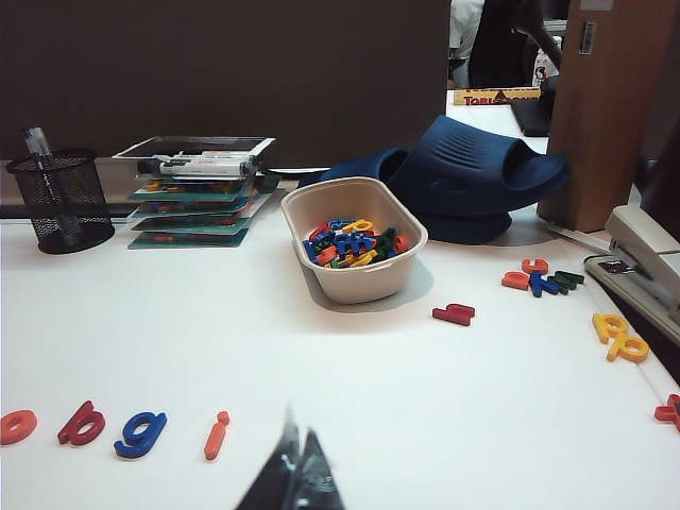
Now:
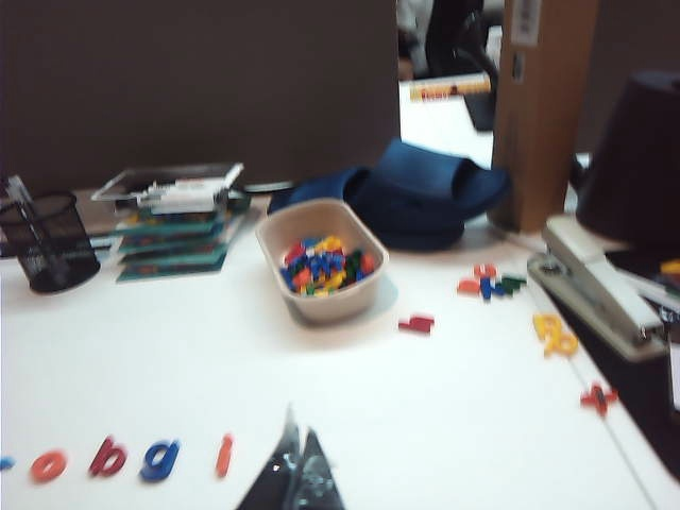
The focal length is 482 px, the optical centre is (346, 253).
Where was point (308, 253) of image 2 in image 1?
[336, 232]
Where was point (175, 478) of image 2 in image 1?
[157, 455]
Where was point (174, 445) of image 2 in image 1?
[160, 419]
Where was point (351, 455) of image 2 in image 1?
[367, 449]
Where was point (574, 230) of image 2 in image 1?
[645, 219]
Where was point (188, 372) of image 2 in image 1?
[189, 342]
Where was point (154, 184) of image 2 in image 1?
[180, 153]
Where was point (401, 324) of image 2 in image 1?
[436, 312]
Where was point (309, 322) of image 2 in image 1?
[331, 301]
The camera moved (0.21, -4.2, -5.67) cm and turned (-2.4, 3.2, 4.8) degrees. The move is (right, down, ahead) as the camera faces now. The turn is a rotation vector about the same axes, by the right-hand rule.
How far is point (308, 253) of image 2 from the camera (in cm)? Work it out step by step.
Match in image 1: (336, 232)
Lens distortion: small
Corrected for the turn = (336, 232) rotated by (2.4, -3.2, -4.8) degrees = (306, 214)
Disparity in y = 214 - 253 = -39 px
Pixels from centre = 214 - 253 = -39 px
Depth = (focal length × move down - pixels from centre × move ahead) / disparity = (482 × (-4.2) - (-39) × (-5.67)) / (-39) = (-2024.4 - 221.13) / (-39) = -2245.53 / (-39) = 57.6 cm
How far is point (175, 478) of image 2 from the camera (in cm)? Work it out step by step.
Match in image 1: (157, 455)
Lens distortion: small
Corrected for the turn = (157, 455) rotated by (2.4, -3.2, -4.8) degrees = (146, 452)
Disparity in x = 146 - 175 = -29 px
Pixels from centre = 146 - 346 = -200 px
Depth = (focal length × move right - pixels from centre × move ahead) / disparity = (482 × 0.21 - (-200) × (-5.67)) / (-29) = (101.22 - 1134) / (-29) = -1032.78 / (-29) = 35.6 cm
